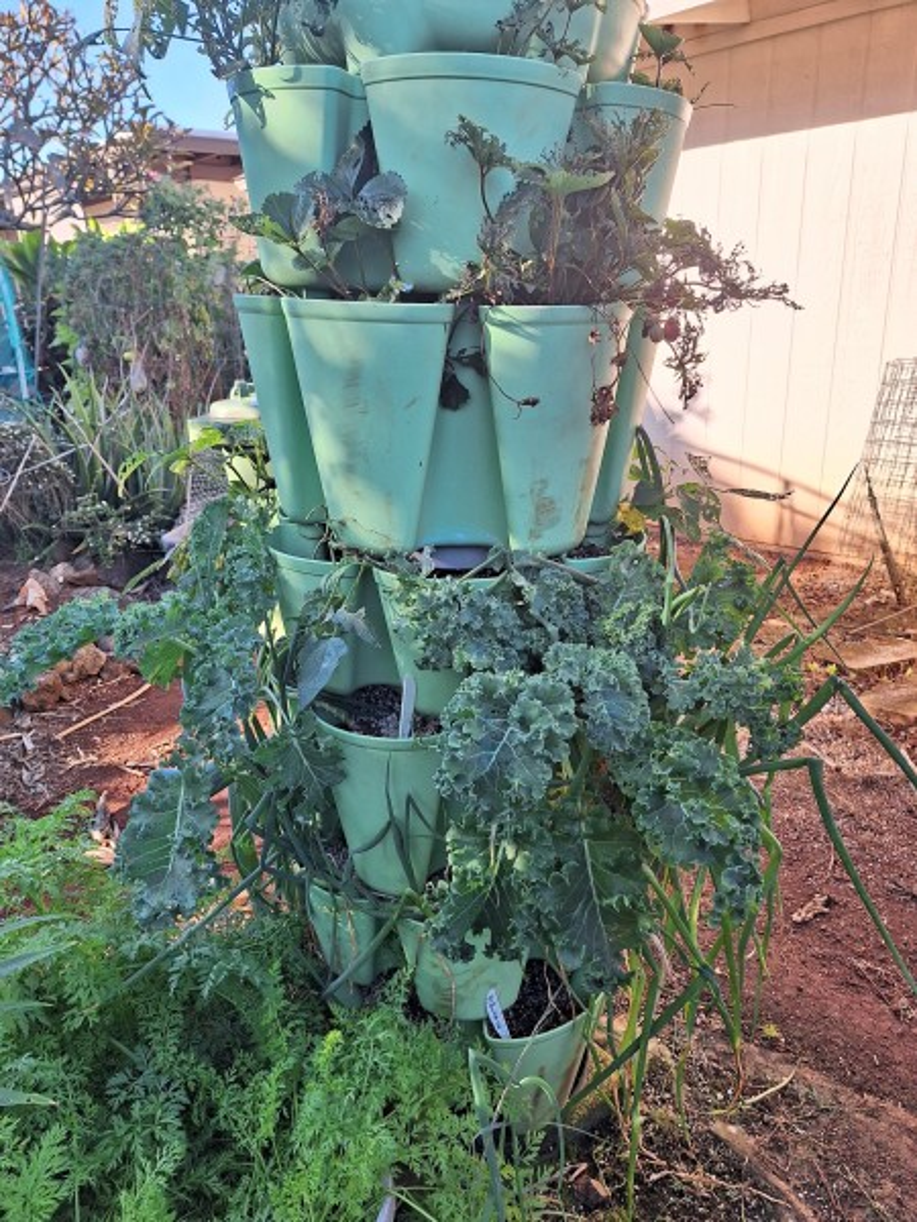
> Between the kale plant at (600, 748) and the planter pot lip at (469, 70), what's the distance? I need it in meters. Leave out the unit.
0.58
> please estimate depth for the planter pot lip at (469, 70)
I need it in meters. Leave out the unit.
1.19
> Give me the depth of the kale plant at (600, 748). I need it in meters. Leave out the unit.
1.16
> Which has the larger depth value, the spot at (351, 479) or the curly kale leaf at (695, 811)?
spot at (351, 479)
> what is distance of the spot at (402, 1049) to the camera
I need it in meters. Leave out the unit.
1.23
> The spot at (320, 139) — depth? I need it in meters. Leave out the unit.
1.27
